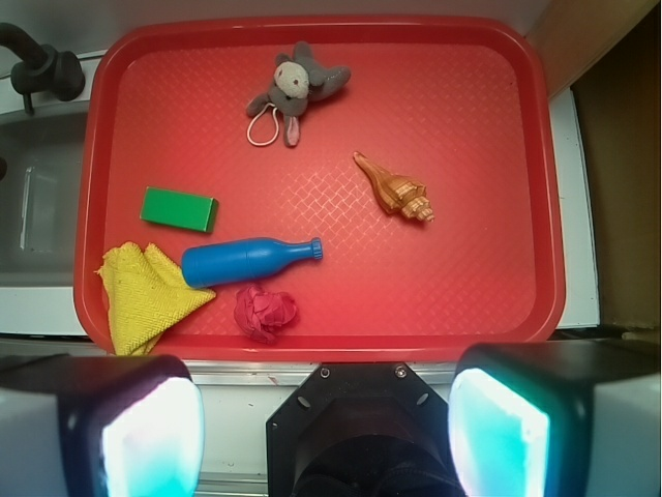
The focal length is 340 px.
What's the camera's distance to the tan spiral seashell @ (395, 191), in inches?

11.8

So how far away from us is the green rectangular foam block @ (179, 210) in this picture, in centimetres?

31.3

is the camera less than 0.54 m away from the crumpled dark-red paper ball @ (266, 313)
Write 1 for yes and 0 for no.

1

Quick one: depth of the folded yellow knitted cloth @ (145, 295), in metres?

0.296

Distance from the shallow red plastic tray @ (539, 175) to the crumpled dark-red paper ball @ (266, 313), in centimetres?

28.2

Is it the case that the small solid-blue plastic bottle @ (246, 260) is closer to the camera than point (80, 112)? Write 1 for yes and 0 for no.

1

